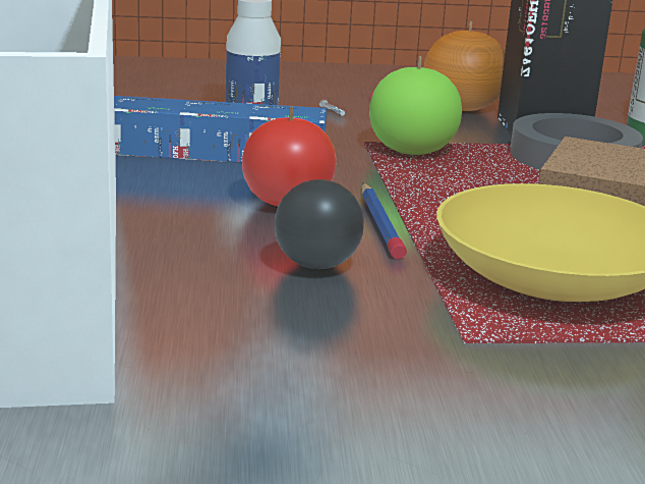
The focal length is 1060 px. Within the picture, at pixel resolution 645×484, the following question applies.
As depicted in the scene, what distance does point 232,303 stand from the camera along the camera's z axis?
0.626 metres

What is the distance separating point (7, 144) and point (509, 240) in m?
0.370

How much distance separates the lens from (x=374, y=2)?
4.275 ft

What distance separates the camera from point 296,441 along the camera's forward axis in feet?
1.621

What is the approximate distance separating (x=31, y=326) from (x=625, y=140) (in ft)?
1.872

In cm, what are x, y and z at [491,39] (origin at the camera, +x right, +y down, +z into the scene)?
(16.3, -19.5, 102.9)

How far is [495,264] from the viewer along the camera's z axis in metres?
0.616

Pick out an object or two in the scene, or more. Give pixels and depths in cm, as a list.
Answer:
- ball (318, 224): 64.4 cm
- pencil (384, 223): 73.1 cm
- bottle (253, 54): 93.7 cm
- bowl (561, 240): 72.1 cm

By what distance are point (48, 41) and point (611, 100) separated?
63.0 centimetres

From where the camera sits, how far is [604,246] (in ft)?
2.328

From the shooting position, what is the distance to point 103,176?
47.2cm

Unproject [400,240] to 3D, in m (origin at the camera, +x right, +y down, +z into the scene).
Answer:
(0.051, -0.001, 0.702)

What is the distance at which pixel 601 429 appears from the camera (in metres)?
0.519

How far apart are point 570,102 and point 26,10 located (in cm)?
49.0

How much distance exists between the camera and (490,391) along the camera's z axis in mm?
547
